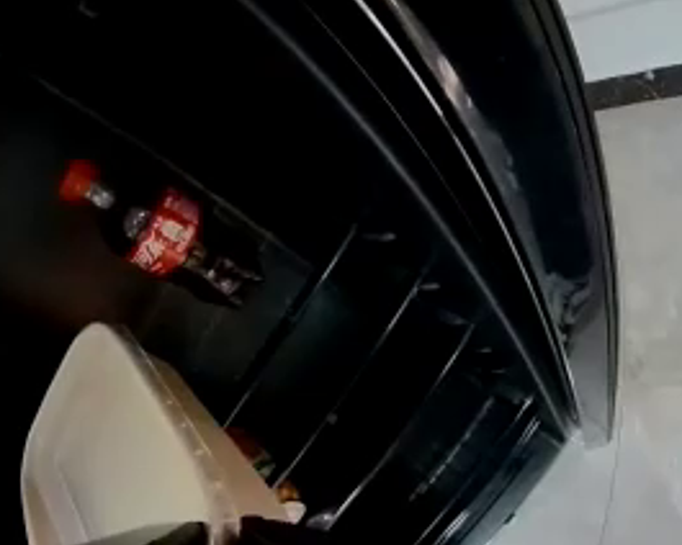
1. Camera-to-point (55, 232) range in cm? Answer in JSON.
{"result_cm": 35.8}
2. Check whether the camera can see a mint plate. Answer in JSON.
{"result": false}
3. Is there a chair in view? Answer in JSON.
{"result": false}
